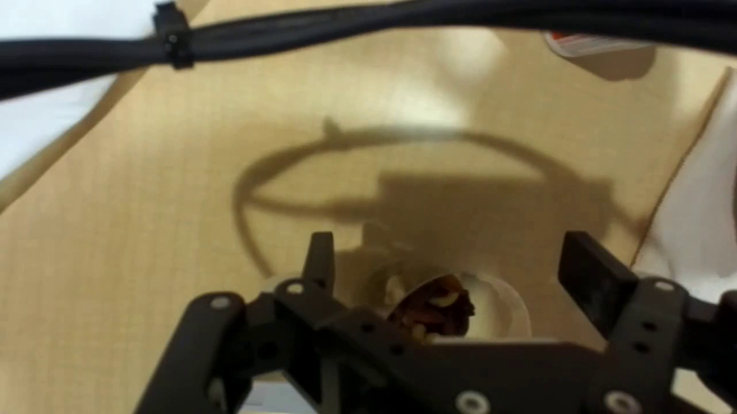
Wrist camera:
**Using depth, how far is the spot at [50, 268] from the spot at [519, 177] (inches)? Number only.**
10.5

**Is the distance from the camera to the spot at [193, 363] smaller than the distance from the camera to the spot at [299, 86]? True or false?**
True.

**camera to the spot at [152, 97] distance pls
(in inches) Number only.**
7.9

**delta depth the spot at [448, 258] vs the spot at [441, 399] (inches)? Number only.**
8.1

